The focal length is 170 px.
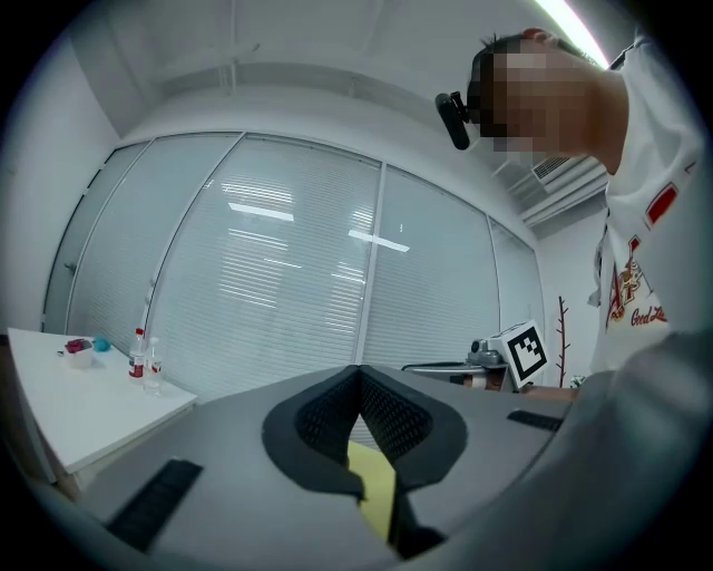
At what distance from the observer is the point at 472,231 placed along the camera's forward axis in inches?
45.84

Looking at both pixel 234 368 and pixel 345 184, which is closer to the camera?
pixel 234 368

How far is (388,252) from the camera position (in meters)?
0.909

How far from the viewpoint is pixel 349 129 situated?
3.610 ft

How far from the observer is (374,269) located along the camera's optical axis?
0.861 m

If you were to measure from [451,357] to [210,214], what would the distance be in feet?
5.165

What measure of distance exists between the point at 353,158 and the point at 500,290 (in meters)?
1.508

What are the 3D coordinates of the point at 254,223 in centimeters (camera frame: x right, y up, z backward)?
(-52.4, 31.1, -75.9)

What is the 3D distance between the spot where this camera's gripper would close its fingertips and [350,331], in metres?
0.679

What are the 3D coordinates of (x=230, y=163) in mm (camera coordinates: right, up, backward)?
(-814, 779, -788)

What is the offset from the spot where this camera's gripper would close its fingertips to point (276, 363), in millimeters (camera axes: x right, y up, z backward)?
(-356, -290, -543)

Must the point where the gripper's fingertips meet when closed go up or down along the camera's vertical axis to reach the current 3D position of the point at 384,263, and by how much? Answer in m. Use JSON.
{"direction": "up", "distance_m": 0.163}

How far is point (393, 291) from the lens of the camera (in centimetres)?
86.3

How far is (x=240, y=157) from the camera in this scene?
815mm

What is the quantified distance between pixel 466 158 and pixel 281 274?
229.1cm

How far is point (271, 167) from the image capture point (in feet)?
2.811

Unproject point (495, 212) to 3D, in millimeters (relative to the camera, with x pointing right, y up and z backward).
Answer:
(1433, 744, -1372)

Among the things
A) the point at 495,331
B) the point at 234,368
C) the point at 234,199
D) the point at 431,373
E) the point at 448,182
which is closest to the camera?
the point at 431,373

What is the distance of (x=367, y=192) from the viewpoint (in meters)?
0.983

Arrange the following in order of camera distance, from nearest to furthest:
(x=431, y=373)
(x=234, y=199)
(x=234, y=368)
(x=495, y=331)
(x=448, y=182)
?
(x=431, y=373)
(x=234, y=368)
(x=234, y=199)
(x=495, y=331)
(x=448, y=182)

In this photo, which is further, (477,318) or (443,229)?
(443,229)

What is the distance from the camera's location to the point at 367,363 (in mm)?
748

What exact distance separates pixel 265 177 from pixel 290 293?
726 millimetres

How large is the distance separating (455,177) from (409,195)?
28.36 inches

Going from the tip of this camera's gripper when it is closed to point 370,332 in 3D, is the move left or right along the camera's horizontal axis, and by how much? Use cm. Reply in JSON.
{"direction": "right", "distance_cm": 5.8}

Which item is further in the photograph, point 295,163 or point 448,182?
point 448,182

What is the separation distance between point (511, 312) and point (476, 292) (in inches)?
19.64
